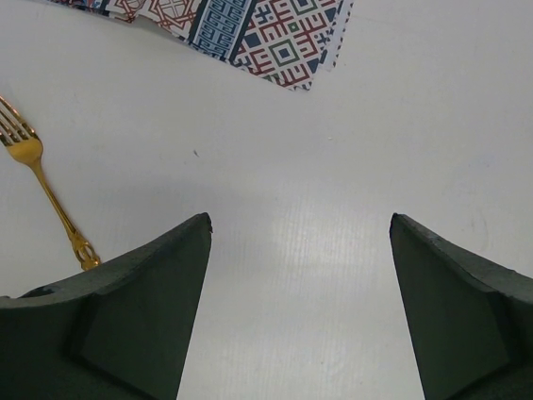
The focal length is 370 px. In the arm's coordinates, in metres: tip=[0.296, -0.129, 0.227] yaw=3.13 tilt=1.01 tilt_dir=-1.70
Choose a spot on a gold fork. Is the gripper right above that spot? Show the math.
Gold fork: at (20, 138)
Going straight down, the gripper lands at: (261, 222)
Offset right in the image ≈ -0.215 m
Offset up in the image ≈ 0.073 m
Image right, in the arm's axes = (cos(yaw), sin(yaw)) = (cos(3.13), sin(3.13)) = (-1.000, 0.012)
Image up, in the arm's axes = (-sin(yaw), cos(yaw)) = (-0.012, -1.000)
Move = offset right * image right + offset up * image up = -0.215 * (-1.000, 0.012) + 0.073 * (-0.012, -1.000) = (0.214, -0.076) m
New position = tip + move = (0.296, -0.129) + (0.214, -0.076) = (0.510, -0.205) m
Distance to move = sqrt(0.214^2 + (-0.076)^2) = 0.227 m
Lined up (within 0.02 m)? 0.227 >= 0.02, so no
